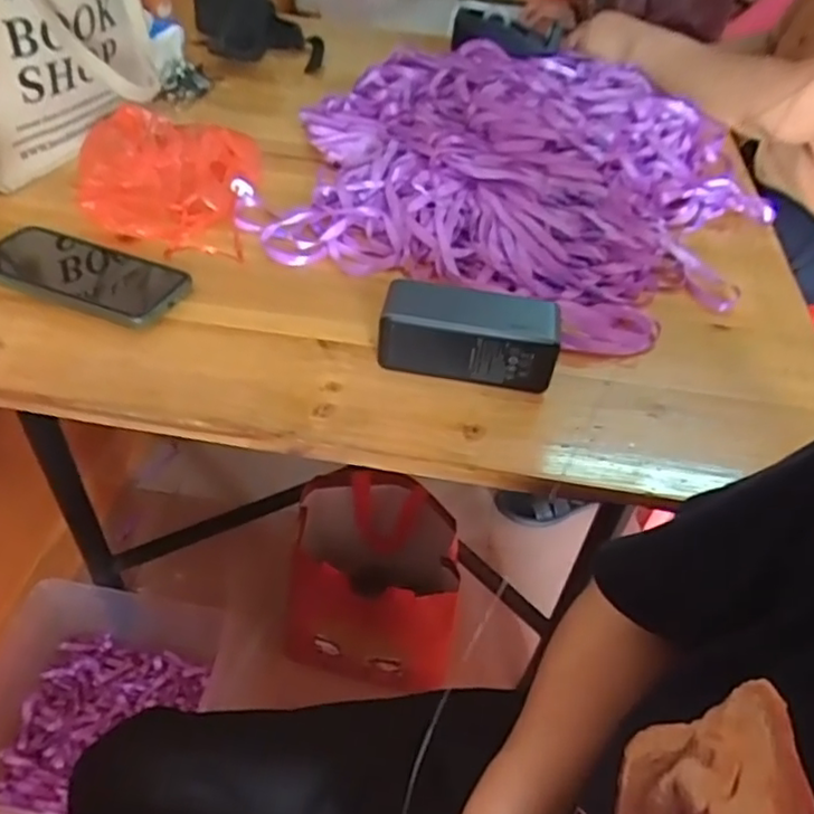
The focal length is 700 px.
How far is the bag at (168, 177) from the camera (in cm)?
65.9
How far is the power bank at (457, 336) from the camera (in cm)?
51.4
